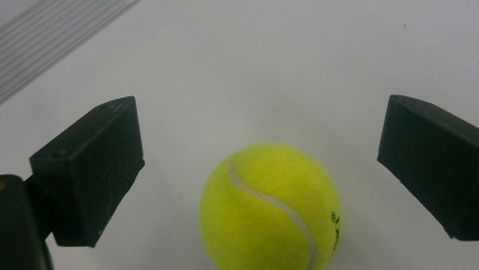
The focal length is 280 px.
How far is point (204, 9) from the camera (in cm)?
25.1
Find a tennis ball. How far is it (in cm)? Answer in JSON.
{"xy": [270, 215], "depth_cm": 10.4}
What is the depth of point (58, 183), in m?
0.062
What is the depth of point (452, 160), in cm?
6.9
